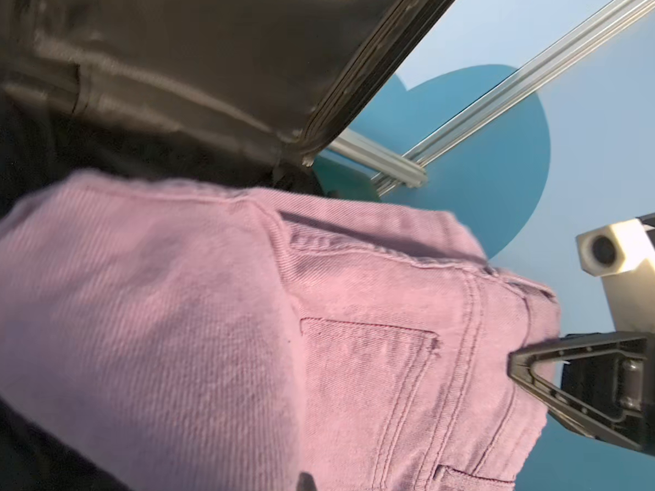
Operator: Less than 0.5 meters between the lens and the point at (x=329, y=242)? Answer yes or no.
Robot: yes
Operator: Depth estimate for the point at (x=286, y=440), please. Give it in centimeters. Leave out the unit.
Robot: 8.8
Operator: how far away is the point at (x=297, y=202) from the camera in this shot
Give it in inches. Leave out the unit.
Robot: 8.1
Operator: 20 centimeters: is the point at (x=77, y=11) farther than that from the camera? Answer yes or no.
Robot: yes
